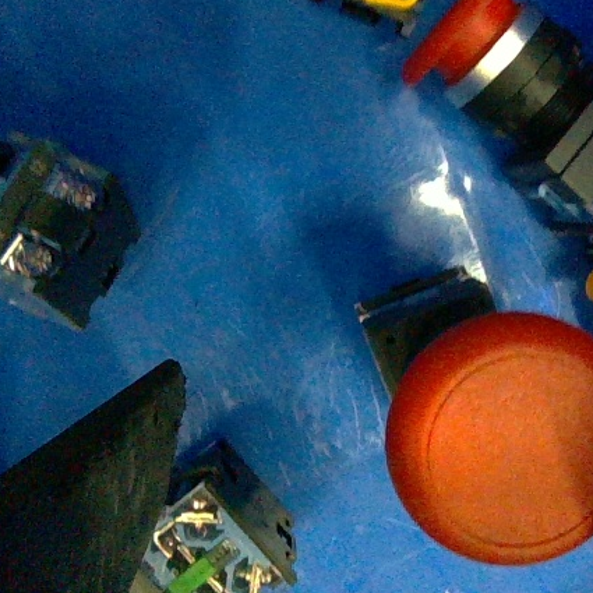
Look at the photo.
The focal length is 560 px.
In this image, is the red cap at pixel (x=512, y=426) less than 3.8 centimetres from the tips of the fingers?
yes
